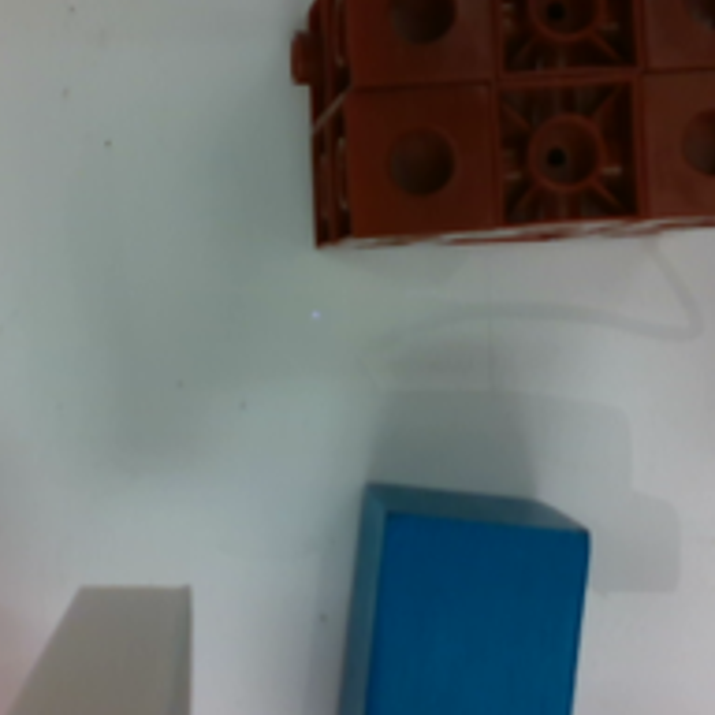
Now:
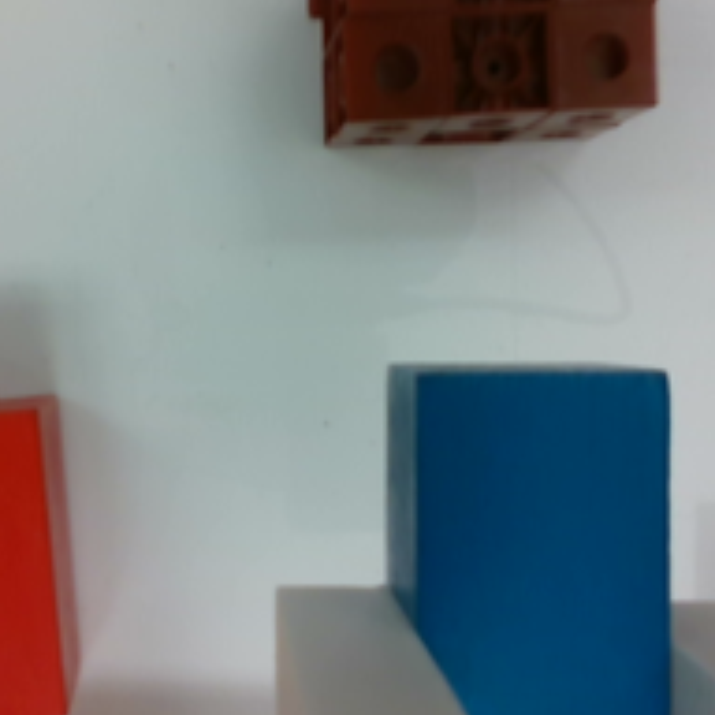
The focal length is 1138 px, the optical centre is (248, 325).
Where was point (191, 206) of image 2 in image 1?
[136, 332]
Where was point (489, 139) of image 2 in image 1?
[538, 239]
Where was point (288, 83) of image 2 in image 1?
[264, 167]
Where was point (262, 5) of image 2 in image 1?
[228, 63]
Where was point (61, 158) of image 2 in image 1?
out of view
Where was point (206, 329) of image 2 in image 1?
[157, 496]
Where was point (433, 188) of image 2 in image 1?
[458, 303]
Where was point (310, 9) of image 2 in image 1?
[295, 71]
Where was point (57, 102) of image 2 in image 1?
out of view
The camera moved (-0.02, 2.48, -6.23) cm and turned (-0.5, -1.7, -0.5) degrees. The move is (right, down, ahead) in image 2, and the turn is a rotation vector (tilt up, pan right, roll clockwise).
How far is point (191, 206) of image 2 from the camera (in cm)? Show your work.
Match in image 1: (136, 332)
Lens distortion: small
With the camera's turn undone = (136, 332) rotated by (0.5, 1.7, 0.5) degrees = (170, 321)
Disparity in y = 321 - 206 = 115 px
Pixels from centre = 321 - 325 = -4 px
Depth = (focal length * move down - pixels from centre * move ahead) / disparity = (1138 * 2.48 - (-4) * (-6.23)) / 115 = (2822.24 - 24.92) / 115 = 2797.32 / 115 = 24.3 cm
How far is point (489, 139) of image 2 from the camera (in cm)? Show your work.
Match in image 1: (538, 239)
Lens distortion: small
With the camera's turn undone = (538, 239) rotated by (0.5, 1.7, 0.5) degrees = (575, 231)
Disparity in y = 231 - 139 = 92 px
Pixels from centre = 231 - 325 = -94 px
Depth = (focal length * move down - pixels from centre * move ahead) / disparity = (1138 * 2.48 - (-94) * (-6.23)) / 92 = (2822.24 - 585.62) / 92 = 2236.62 / 92 = 24.3 cm
